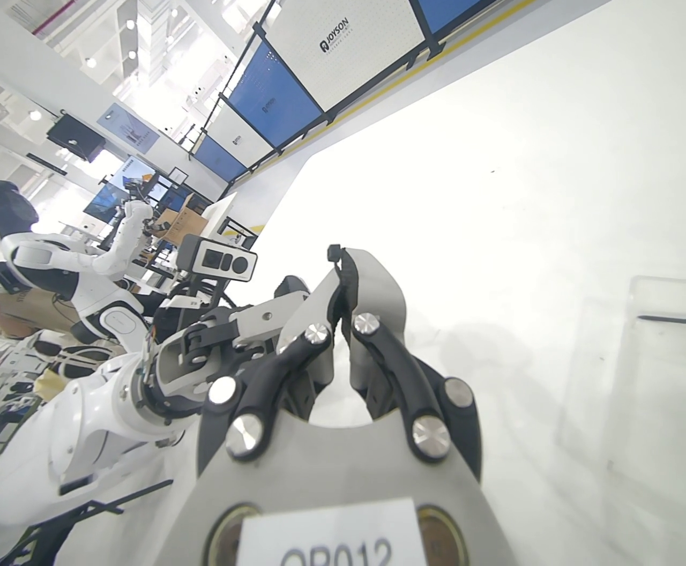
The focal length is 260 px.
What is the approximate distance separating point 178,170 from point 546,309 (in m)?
5.216

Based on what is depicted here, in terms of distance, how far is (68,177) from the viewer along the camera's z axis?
141.50 inches

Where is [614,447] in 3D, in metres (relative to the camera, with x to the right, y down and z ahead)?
(0.133, 0.089, 0.119)

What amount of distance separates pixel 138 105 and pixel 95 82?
54.1 cm

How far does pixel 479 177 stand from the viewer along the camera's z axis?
0.262 meters

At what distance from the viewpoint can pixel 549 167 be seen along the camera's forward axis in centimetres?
21.7

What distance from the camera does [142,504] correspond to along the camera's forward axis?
170.7 cm

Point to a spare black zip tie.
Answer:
(662, 319)

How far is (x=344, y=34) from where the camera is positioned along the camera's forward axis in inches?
81.07

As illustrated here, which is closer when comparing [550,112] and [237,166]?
[550,112]

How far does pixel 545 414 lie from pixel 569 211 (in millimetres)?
150

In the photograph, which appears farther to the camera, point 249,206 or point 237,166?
point 237,166

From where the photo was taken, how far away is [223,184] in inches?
184.67

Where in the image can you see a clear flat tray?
[643,375]

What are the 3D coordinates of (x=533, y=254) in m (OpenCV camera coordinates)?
(0.146, -0.012, 0.189)

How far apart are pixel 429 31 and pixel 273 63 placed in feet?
5.375

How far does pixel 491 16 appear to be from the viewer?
160.4 centimetres

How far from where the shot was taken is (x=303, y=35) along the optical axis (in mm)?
2201

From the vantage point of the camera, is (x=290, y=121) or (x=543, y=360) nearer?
(x=543, y=360)
